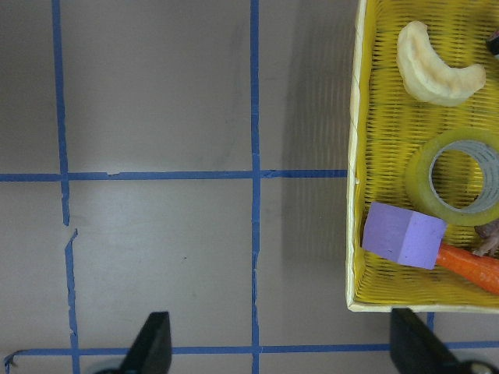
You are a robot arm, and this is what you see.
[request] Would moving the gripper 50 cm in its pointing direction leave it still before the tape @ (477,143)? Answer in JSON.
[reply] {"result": false}
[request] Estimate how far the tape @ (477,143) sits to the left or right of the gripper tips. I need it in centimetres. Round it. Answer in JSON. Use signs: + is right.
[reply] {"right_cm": 24}
